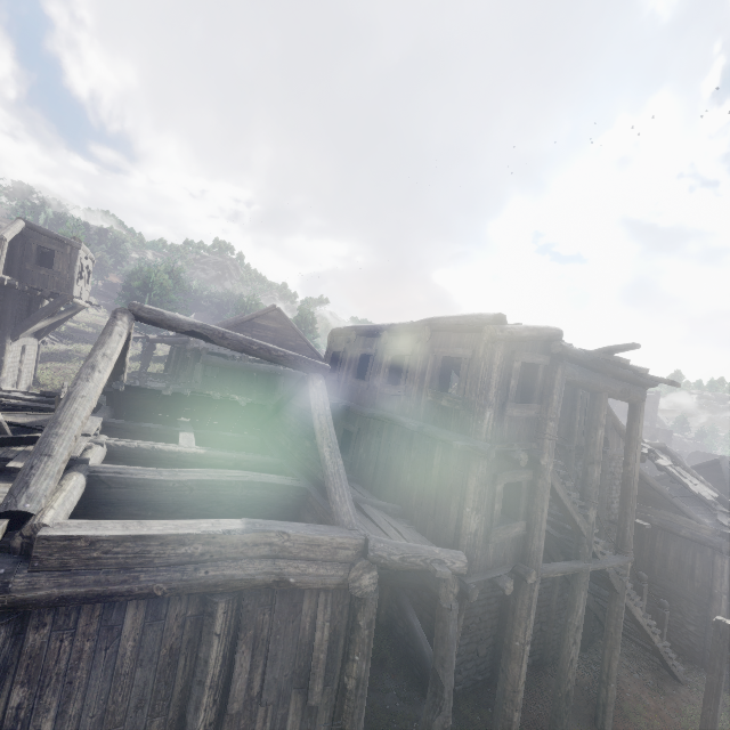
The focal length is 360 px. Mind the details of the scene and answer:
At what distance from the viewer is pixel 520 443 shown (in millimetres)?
8633

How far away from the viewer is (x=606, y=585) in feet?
39.1

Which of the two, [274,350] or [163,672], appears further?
[274,350]

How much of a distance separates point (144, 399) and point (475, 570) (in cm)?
1051

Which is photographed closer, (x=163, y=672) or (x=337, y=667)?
(x=163, y=672)

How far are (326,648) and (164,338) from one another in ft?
77.7

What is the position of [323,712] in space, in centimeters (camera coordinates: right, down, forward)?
(-66, 550, 578)

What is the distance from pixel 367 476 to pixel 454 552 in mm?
4359

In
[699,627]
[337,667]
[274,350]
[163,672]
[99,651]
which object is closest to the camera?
[99,651]

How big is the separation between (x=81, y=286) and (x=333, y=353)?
16.0 m

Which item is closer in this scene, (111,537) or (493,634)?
(111,537)

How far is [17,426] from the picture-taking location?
6902 mm

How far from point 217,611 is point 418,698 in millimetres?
8749

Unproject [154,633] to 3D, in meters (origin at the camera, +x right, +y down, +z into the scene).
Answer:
(-2.70, 3.45, 4.69)

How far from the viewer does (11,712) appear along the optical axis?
402 cm

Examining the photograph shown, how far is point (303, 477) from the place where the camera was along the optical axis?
863cm

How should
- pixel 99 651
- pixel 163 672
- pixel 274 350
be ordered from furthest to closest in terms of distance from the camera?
1. pixel 274 350
2. pixel 163 672
3. pixel 99 651

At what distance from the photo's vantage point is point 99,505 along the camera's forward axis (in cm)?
640

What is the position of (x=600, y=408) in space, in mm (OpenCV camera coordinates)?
(6554, 1222, 10156)

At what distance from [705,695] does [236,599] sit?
467 inches

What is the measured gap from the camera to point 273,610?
5.43 meters

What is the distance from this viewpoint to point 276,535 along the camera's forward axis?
544 centimetres

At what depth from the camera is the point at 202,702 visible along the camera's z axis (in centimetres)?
485
